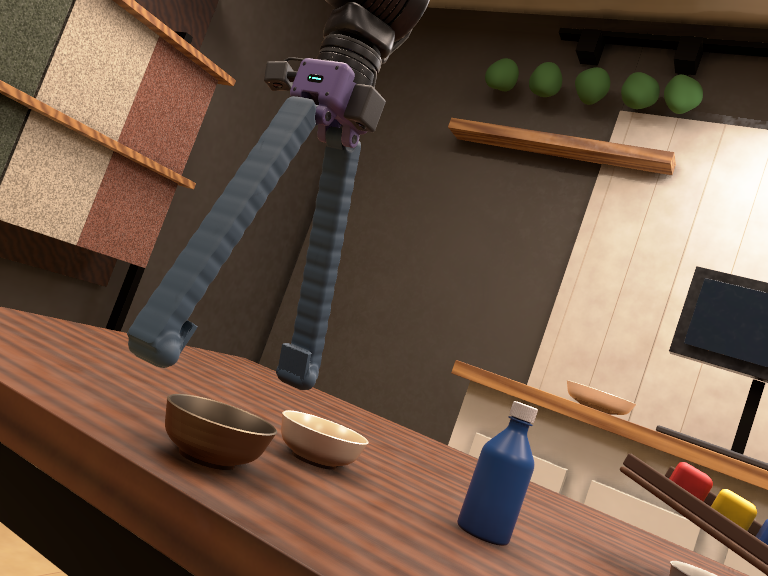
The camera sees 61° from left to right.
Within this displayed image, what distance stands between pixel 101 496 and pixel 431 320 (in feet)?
10.376

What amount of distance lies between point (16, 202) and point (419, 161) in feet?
7.410

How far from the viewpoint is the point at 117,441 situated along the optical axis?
58.7cm

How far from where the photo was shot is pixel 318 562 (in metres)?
0.471

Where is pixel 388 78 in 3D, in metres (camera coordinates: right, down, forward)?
(0.029, -1.333, 4.184)

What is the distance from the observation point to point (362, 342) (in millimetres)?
3838

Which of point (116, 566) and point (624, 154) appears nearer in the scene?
point (116, 566)

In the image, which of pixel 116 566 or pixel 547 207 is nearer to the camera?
pixel 116 566

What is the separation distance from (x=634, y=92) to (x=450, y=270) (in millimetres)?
1299

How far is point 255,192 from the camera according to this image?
58.2 centimetres

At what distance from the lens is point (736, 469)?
1848 millimetres

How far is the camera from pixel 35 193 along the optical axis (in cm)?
238.2

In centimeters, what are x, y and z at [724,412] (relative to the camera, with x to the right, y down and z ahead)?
(151.1, 55.2, 291.9)

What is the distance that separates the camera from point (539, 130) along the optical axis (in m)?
3.647

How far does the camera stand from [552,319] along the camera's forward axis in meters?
3.349

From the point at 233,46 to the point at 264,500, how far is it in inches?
128.23

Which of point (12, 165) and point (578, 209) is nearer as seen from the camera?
point (12, 165)

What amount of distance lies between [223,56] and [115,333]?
2481 millimetres

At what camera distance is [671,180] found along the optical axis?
3.244 meters

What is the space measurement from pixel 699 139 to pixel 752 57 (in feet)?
1.584

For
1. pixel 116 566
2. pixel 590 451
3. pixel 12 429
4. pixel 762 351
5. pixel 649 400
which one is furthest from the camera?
pixel 649 400

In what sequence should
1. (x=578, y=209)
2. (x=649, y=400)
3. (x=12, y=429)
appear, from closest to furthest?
1. (x=12, y=429)
2. (x=649, y=400)
3. (x=578, y=209)

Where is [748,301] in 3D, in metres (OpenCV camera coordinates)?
(1.268, 0.047, 2.289)
